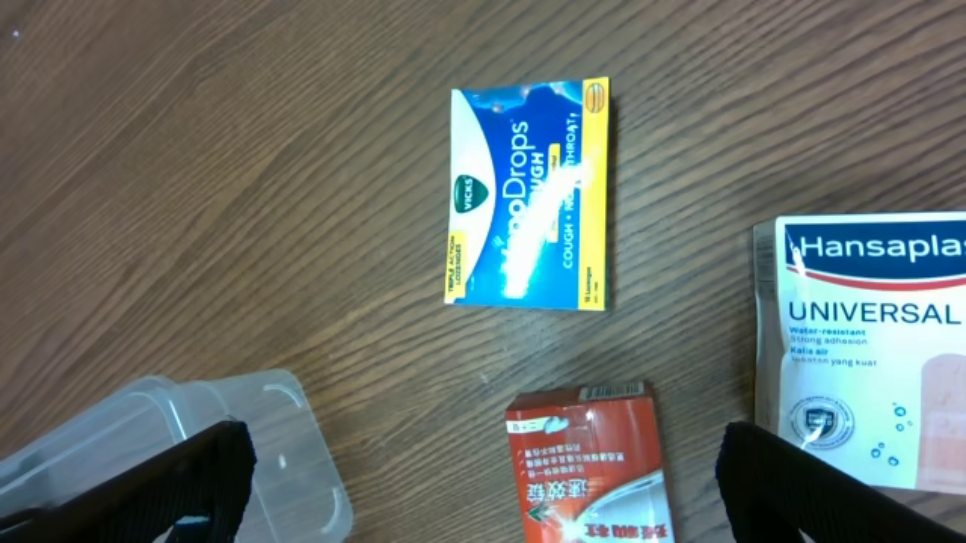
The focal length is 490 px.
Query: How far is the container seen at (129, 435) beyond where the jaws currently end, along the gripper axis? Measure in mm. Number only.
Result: 202
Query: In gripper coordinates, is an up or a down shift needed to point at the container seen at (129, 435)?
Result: down
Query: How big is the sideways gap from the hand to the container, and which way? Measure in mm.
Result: left 260
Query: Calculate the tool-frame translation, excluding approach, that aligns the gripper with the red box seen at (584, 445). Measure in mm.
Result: right 49, then down 98
